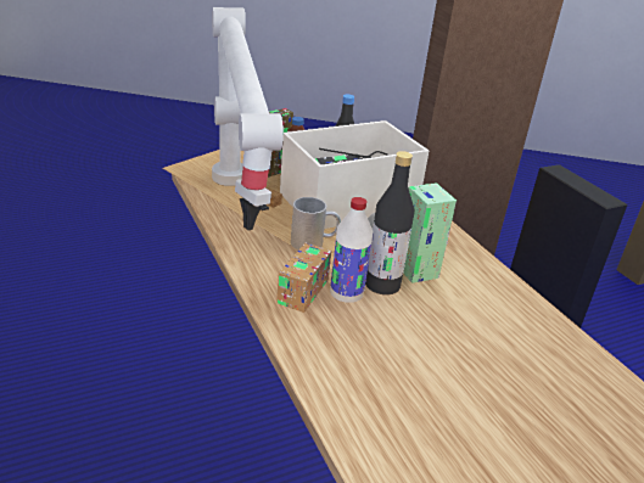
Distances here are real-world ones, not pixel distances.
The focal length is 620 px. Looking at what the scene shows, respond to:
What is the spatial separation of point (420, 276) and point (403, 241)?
139 millimetres

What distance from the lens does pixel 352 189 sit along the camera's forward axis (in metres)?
1.47

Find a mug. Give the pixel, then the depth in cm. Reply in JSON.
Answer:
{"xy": [309, 223], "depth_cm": 136.5}

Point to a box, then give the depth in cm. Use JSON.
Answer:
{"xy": [303, 277], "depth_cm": 119.4}

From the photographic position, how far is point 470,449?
3.234 ft

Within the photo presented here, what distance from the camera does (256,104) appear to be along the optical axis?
122.4cm

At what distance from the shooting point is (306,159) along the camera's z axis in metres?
1.45

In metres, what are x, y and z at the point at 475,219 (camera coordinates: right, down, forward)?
(0.702, -0.102, 2.877)

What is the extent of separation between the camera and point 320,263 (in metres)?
1.24

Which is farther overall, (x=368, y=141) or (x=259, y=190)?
(x=368, y=141)

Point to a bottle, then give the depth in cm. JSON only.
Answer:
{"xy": [352, 253], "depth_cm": 120.2}

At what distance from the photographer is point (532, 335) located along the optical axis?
4.042 feet

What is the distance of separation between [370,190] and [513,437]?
67.6cm

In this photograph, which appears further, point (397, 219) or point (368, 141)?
point (368, 141)

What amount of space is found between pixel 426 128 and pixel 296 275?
58.14 inches

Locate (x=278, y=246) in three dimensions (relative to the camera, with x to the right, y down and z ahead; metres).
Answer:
(-0.100, 0.011, 1.415)

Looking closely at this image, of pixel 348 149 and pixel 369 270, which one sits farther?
pixel 348 149

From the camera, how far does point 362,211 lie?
3.866 feet

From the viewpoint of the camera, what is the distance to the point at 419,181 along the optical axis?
1559mm

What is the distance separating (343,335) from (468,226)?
1.83m
